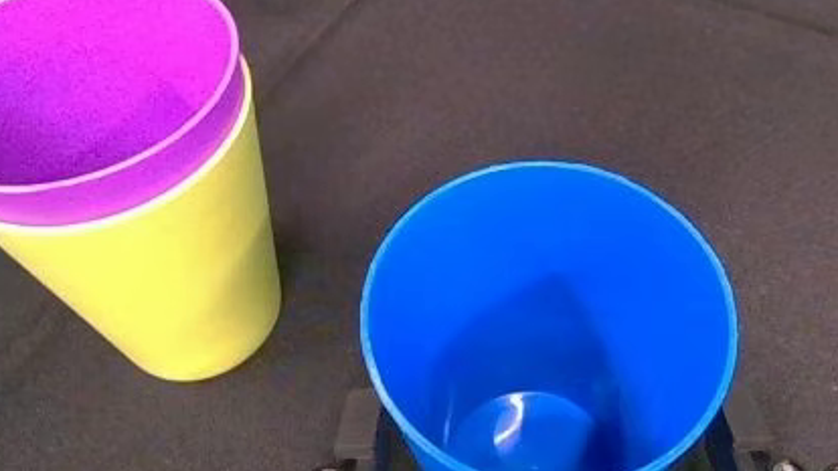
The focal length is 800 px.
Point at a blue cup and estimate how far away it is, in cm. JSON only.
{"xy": [551, 316], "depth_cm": 18.0}
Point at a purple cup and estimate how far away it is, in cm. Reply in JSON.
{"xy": [65, 104], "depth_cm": 18.7}
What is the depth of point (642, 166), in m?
0.262
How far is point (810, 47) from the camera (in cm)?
30.0
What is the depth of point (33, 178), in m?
0.182
